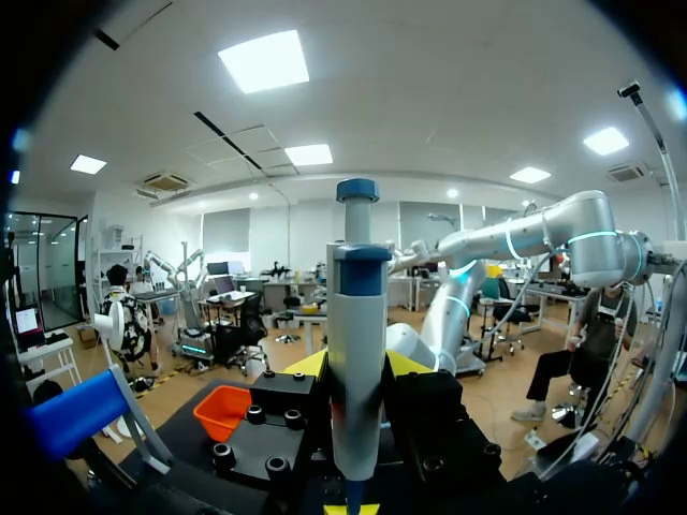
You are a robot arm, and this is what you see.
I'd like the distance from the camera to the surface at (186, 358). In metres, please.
2.065
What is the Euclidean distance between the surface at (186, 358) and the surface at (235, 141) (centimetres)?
271.5
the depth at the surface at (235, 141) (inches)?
85.0
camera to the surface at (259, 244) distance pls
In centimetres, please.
507.8
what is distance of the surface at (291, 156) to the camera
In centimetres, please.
275.2
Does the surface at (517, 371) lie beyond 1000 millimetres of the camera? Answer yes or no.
yes
